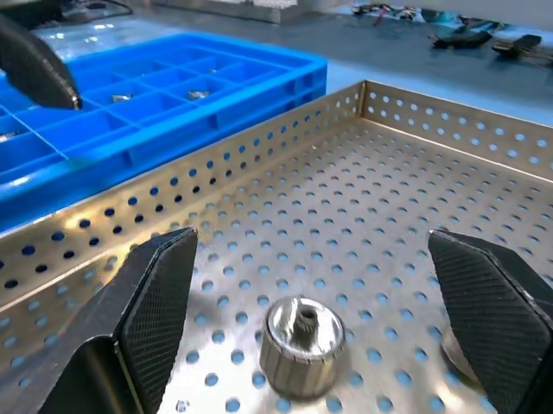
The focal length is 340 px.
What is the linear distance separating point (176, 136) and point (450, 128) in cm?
24.0

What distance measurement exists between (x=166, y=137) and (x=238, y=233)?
3.13 inches

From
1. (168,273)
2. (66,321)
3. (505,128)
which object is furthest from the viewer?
(505,128)

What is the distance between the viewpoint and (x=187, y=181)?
0.780 ft

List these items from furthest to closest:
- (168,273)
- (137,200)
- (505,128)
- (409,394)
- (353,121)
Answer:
(353,121)
(505,128)
(137,200)
(409,394)
(168,273)

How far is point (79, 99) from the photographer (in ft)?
0.443

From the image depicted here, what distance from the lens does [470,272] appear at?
0.265 ft

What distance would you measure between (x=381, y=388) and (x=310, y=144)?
21.9cm

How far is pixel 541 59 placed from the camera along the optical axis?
0.519m

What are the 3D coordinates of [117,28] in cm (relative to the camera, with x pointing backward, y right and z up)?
(-83.7, -37.4, 44.7)

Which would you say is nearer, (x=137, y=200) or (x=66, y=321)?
(x=66, y=321)

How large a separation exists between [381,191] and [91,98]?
0.289 meters

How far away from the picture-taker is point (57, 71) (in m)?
0.131

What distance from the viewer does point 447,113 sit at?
302mm

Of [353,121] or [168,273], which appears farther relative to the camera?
[353,121]

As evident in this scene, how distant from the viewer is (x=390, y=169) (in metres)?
0.283

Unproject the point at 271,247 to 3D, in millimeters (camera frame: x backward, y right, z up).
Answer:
(-216, 2, -24)

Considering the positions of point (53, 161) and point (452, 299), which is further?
point (53, 161)

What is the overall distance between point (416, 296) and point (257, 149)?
0.158 m

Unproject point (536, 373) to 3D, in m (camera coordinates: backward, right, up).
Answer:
(-0.060, 0.048, -0.029)

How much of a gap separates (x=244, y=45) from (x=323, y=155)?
0.664ft

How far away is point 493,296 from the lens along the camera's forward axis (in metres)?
0.072

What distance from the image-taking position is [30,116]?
29.9cm
